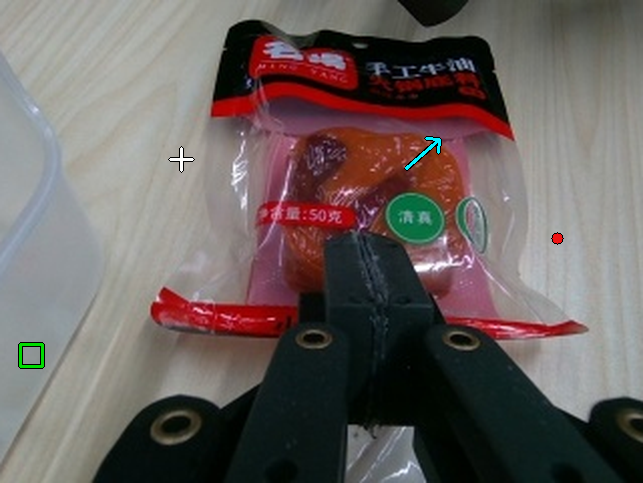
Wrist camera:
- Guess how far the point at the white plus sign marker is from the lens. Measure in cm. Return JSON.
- {"value_cm": 16.2}
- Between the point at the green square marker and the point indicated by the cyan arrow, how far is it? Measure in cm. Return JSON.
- {"value_cm": 13.9}
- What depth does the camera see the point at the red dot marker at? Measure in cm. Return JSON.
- {"value_cm": 15.1}
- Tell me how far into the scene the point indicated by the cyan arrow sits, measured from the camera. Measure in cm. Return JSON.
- {"value_cm": 15.7}
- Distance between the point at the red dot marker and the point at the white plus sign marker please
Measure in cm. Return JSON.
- {"value_cm": 13.8}
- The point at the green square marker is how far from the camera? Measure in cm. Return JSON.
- {"value_cm": 10.3}
